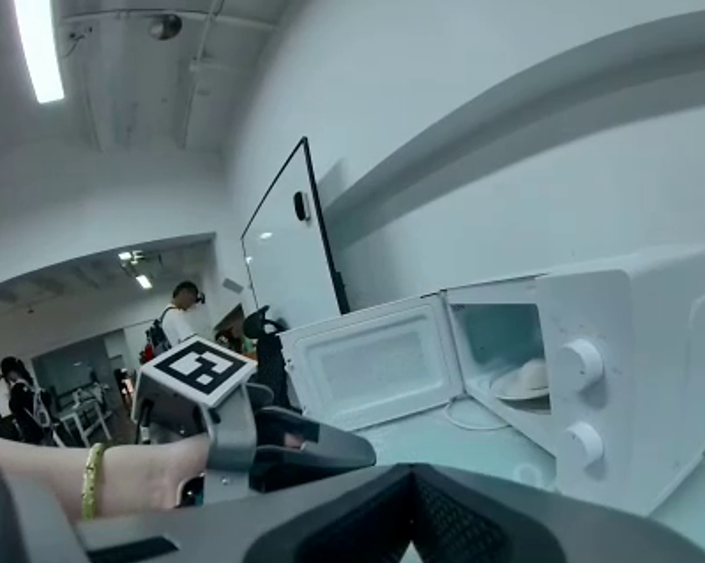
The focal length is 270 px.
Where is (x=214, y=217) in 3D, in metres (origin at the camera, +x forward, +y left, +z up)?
(2.867, 1.492, 0.706)

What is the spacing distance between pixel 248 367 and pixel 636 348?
11.21 inches

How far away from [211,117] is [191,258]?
2.659 metres

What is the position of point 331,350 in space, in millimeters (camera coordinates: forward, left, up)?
(558, 47, -144)

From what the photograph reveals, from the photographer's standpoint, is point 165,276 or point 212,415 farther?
point 165,276

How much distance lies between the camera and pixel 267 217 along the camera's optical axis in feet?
4.993

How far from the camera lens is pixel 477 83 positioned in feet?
1.999

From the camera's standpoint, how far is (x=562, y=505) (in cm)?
4.4

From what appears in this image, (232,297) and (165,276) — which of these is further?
(165,276)

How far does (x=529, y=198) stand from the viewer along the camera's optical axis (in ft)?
2.210

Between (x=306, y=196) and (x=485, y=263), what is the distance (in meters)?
0.749

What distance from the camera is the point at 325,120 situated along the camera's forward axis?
1221 millimetres

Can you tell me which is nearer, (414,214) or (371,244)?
(414,214)

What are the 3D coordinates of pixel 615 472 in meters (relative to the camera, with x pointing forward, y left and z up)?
(0.113, -0.206, -0.148)

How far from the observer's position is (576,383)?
146 millimetres

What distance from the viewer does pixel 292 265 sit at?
1.328 meters

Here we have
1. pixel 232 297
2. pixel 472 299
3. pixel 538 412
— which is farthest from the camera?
pixel 232 297

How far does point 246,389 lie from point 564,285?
0.263 meters

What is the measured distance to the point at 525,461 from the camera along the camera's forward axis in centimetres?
27.0

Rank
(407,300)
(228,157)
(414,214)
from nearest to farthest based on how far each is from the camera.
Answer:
(407,300)
(414,214)
(228,157)

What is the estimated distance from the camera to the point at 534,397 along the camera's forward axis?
0.327 m

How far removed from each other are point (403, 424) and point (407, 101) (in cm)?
96.4

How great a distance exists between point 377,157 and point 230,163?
93.70 inches
